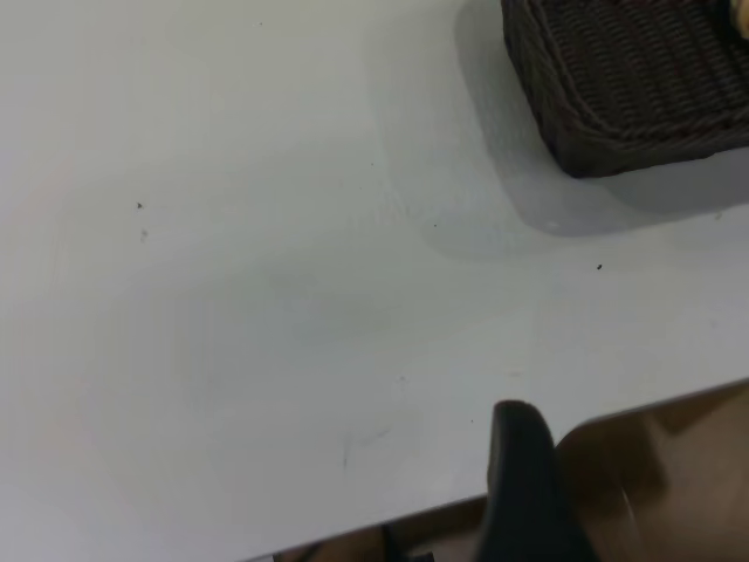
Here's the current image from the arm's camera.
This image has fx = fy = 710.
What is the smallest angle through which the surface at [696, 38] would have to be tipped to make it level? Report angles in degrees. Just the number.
1

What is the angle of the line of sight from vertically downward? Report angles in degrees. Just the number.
22

